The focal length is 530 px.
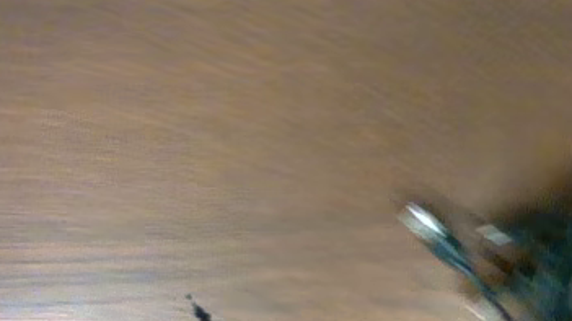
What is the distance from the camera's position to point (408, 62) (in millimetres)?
239

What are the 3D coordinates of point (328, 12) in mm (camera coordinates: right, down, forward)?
(20, -68, 244)

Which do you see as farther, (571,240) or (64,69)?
(64,69)

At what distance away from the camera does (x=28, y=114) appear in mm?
270

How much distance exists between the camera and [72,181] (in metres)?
0.269

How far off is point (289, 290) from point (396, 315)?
0.172ft

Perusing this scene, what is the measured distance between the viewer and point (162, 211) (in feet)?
0.860

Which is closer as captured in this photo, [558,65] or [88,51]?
[558,65]

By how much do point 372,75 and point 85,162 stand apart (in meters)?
0.143

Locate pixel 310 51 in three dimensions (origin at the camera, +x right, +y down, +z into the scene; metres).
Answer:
(0.012, -0.050, 0.246)

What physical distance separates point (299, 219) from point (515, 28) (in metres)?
0.133

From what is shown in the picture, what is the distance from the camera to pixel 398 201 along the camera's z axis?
9.57 inches

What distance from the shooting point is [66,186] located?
269 mm

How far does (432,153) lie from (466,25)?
61 mm

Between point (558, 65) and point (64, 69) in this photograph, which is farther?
point (64, 69)

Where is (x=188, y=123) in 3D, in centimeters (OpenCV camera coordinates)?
(-4.5, -1.8, 25.8)

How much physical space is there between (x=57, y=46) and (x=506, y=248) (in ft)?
0.761

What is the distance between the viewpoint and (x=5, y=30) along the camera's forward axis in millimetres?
270

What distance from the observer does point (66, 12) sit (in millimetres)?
265

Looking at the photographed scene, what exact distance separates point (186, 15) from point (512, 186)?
17.1 centimetres

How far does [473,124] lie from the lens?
23.5 centimetres
